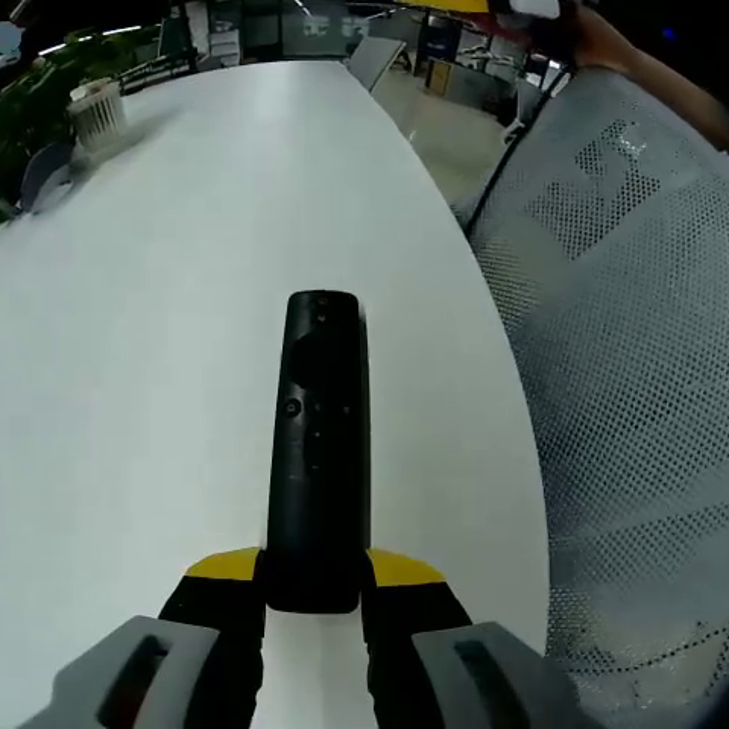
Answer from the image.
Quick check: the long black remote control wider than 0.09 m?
no
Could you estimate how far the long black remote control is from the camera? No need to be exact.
0.10 m
